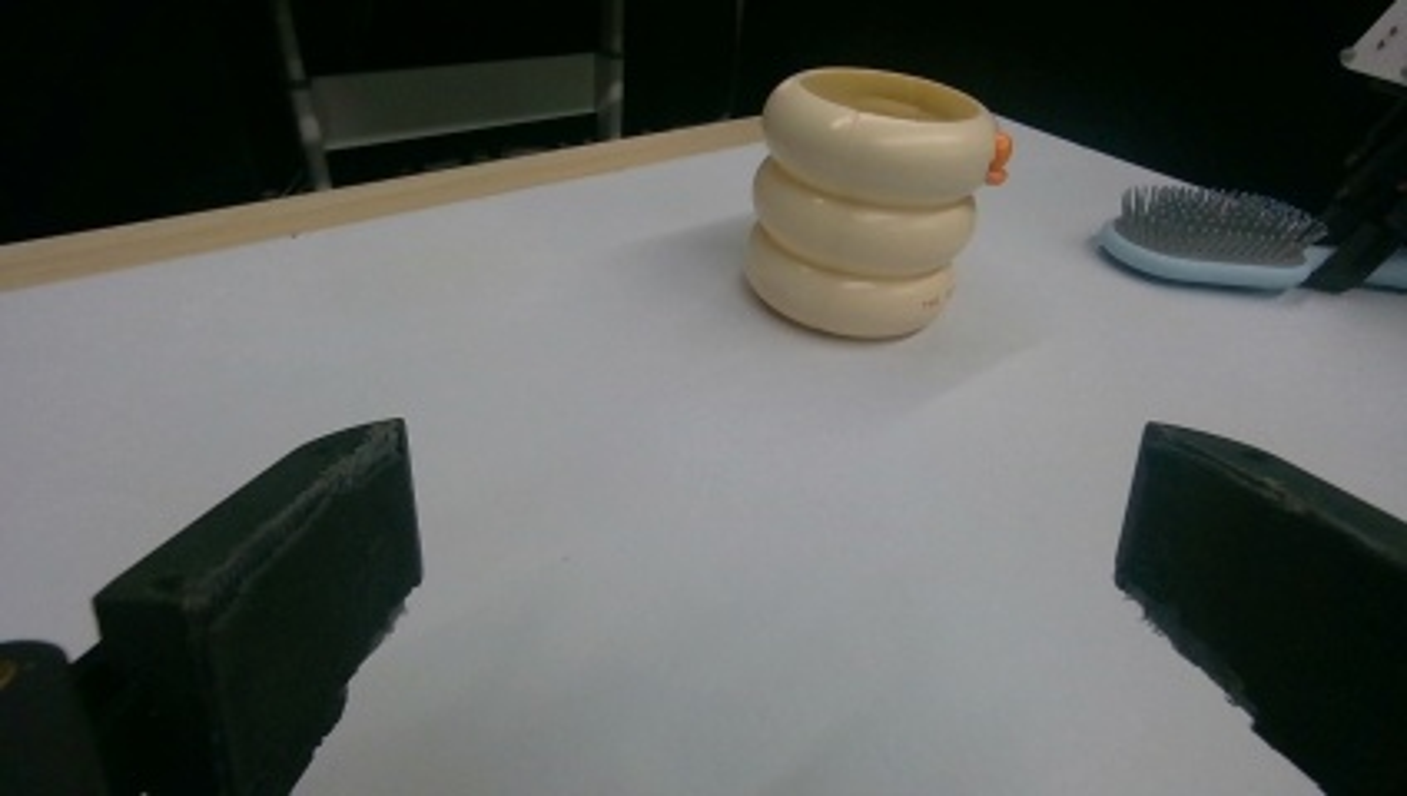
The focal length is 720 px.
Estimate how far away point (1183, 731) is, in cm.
19.8
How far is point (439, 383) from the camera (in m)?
0.283
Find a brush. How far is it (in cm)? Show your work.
Position in the image: (1202, 237)
Endpoints: (1107, 225), (1331, 250)
Apparent size = √((1331 - 1107)² + (250 - 225)²) = 225 px
True size ≈ 13.6 cm
Distance from the camera = focal length · true size / apparent size = 720 · 13.6 / 225 = 43.5 cm
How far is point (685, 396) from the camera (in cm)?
29.1
